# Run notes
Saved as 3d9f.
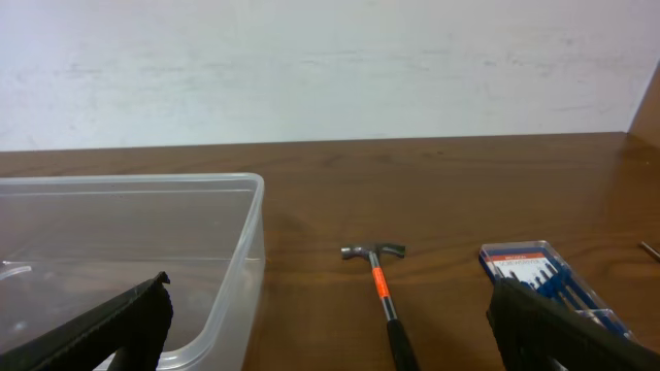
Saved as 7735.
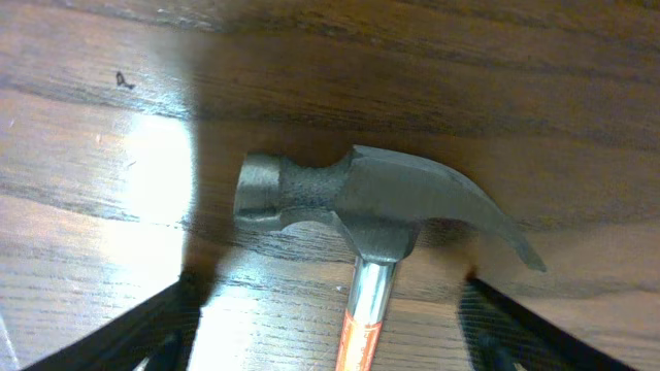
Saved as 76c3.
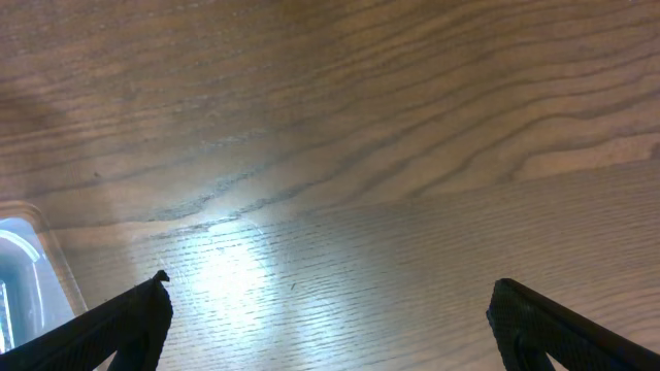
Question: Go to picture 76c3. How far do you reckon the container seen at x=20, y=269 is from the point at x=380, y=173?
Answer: I get 0.268 m.

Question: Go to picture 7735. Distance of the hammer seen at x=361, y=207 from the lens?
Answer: Around 0.066 m.

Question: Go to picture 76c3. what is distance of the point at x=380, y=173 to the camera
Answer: About 0.234 m.

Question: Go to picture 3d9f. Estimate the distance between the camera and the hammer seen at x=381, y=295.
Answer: 0.295 m.

